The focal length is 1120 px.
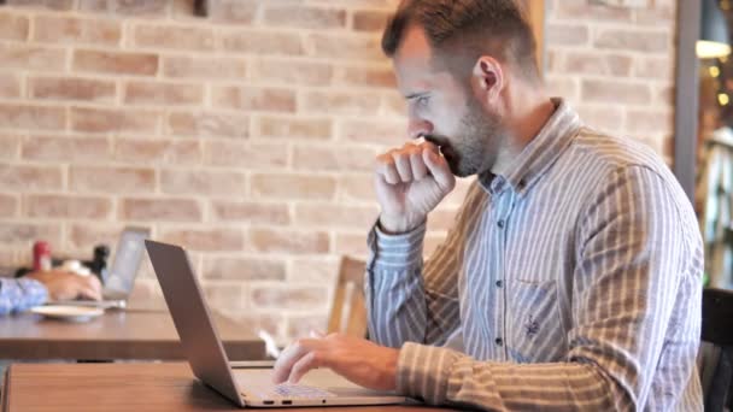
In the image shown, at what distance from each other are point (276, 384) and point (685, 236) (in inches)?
23.8

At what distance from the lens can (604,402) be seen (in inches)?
54.6

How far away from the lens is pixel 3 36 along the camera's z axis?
141 inches

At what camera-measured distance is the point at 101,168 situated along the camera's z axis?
3.65 meters

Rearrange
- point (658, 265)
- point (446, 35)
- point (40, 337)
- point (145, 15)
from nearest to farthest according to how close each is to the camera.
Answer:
1. point (658, 265)
2. point (446, 35)
3. point (40, 337)
4. point (145, 15)

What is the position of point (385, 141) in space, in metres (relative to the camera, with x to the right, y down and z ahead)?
(0.06, -0.22, 3.80)

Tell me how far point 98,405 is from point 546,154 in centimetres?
77

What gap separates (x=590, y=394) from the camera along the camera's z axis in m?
1.39

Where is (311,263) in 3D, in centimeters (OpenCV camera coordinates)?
(-19, 19, 379)

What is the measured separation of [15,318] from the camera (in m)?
2.57

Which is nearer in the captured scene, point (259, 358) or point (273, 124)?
point (259, 358)

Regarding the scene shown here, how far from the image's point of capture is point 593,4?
3.90 metres

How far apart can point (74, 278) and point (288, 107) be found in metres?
1.09

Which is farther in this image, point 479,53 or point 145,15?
point 145,15

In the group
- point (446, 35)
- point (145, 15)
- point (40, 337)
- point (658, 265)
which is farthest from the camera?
point (145, 15)

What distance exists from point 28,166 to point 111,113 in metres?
0.31

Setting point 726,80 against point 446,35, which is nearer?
point 446,35

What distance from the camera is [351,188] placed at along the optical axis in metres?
3.79

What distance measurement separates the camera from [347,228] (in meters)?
3.79

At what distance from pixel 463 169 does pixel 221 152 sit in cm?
202

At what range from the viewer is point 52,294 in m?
2.90

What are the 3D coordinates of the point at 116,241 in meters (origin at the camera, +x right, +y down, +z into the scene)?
(-0.82, 0.12, 3.67)

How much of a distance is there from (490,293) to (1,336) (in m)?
1.01
